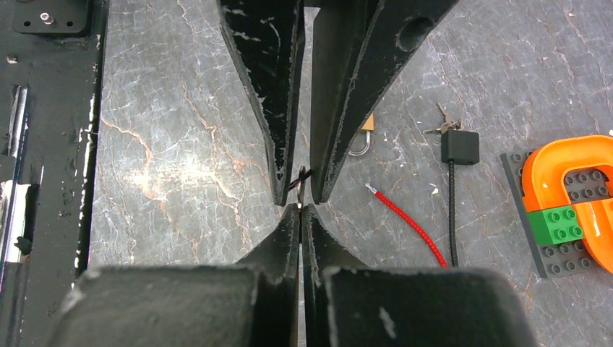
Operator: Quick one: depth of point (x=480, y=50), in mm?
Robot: I'd say 362 mm.
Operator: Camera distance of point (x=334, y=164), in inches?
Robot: I'd say 4.5 in.
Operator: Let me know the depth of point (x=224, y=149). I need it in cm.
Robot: I'd say 30.9 cm.
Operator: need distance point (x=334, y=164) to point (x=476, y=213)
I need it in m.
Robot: Looks like 0.261 m.
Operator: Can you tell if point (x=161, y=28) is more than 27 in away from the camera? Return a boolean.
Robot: False
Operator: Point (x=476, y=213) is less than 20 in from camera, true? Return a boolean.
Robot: True
